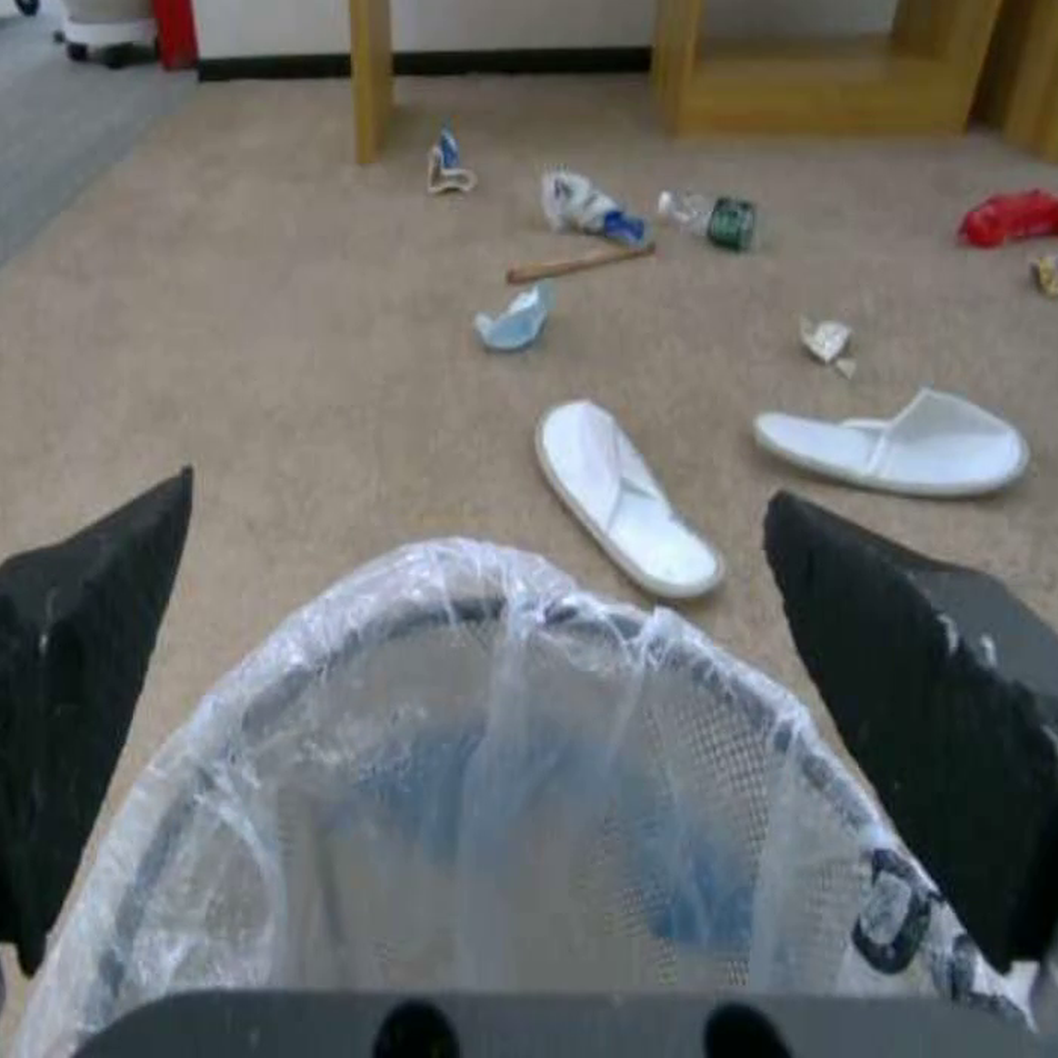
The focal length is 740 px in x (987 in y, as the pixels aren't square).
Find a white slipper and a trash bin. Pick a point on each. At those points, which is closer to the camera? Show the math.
White slipper: at (597, 470), depth ≈ 75.4 cm
Trash bin: at (481, 776), depth ≈ 29.9 cm
Comparison: 29.9 < 75.4
Answer: trash bin
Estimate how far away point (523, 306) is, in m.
0.970
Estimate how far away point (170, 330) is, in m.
1.058
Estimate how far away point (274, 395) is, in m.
0.933
